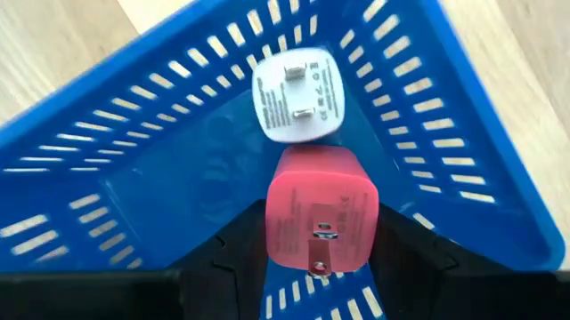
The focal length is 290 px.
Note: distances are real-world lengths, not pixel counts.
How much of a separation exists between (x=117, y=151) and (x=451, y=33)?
0.128m

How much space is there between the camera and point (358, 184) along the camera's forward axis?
0.278 feet

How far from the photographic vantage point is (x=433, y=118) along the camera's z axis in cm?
9.2

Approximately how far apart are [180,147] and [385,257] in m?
0.098

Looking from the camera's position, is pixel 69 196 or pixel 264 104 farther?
pixel 69 196

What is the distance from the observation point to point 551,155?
0.425 ft

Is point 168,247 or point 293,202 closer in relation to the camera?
point 293,202

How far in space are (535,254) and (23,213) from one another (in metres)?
0.164

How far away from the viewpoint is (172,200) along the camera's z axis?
0.447ft

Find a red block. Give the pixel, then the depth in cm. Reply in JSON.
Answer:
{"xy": [321, 218], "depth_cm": 8.7}

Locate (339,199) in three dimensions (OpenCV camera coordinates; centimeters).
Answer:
(1.6, 1.2, 8.6)

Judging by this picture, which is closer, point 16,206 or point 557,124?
point 16,206

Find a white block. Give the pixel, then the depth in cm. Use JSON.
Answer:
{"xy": [296, 96], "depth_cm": 9.1}

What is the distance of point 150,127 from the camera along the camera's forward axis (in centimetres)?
11.8

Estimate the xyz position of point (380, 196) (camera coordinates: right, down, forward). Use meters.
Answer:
(0.044, 0.017, 0.133)

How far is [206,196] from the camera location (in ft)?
0.445

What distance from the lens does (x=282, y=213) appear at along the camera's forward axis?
0.088 metres

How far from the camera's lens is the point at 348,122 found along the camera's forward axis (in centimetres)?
13.0

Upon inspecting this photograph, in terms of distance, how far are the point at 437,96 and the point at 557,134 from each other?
0.090 metres
